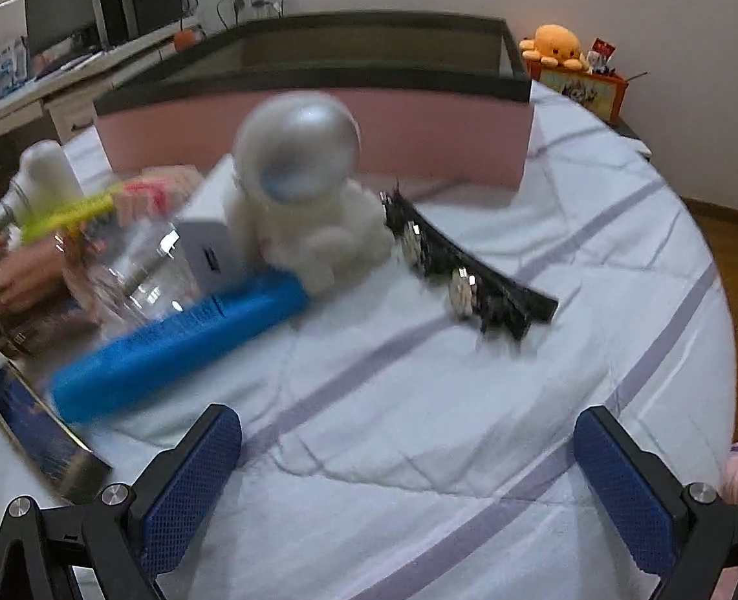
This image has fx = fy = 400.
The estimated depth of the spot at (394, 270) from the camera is 0.152 m.
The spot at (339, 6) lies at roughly 1.037 m from the camera.
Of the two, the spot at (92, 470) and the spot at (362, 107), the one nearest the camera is the spot at (92, 470).
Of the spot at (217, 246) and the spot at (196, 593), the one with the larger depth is the spot at (217, 246).
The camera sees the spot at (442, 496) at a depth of 0.093 m.
